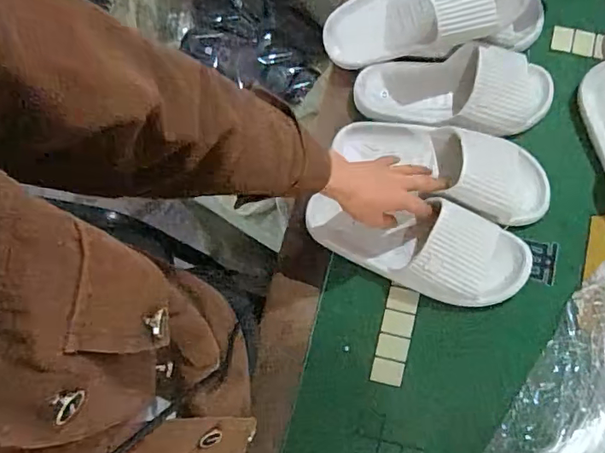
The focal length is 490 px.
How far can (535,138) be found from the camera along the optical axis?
0.696 meters

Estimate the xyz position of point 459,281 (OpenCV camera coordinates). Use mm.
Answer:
(196, 68, 586)

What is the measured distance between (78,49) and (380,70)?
50.5 centimetres

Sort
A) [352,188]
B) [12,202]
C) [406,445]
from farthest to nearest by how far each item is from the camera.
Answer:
[406,445] → [352,188] → [12,202]

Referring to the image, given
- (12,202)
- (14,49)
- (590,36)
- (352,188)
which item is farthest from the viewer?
(590,36)

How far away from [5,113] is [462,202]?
48.7 cm

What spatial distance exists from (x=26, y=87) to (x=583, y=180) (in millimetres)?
661

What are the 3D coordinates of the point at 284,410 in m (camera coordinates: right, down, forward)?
(-0.019, 0.236, 0.621)

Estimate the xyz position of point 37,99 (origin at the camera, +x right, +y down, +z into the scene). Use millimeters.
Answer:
(-120, -57, 247)

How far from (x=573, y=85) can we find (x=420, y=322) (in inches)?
16.48

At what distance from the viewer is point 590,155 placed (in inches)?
26.11

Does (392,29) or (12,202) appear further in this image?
(392,29)

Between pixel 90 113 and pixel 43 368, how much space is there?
0.409 ft

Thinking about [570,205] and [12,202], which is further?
[570,205]

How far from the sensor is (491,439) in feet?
1.845

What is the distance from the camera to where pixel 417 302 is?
0.624 m

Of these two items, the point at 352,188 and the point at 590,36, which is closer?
the point at 352,188

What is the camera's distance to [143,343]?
0.268 m

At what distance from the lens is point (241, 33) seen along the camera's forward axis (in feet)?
3.433

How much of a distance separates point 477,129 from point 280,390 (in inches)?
17.02

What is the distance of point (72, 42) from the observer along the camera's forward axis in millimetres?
266

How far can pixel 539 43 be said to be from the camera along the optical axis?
0.704 metres

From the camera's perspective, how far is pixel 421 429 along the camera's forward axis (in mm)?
582
